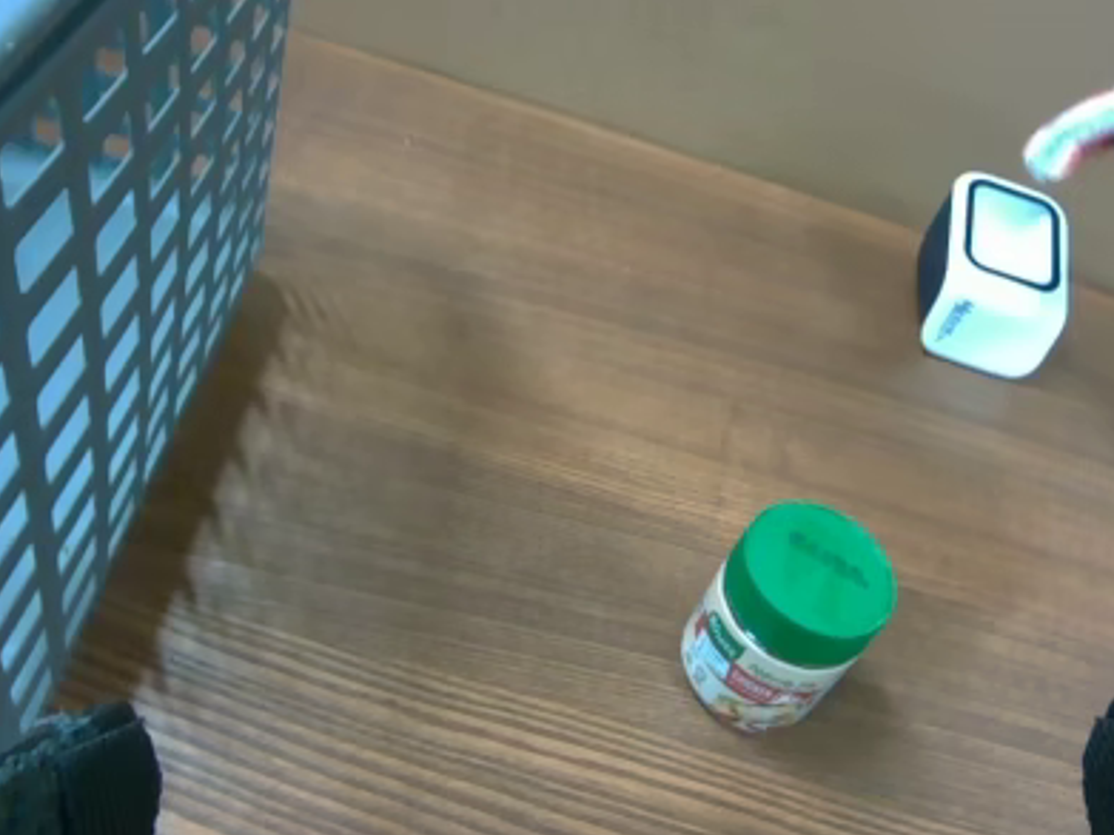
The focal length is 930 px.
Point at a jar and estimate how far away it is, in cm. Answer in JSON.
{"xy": [796, 605], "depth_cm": 35.5}
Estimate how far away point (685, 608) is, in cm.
44.5
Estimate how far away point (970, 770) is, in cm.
42.4
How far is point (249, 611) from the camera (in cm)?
38.4
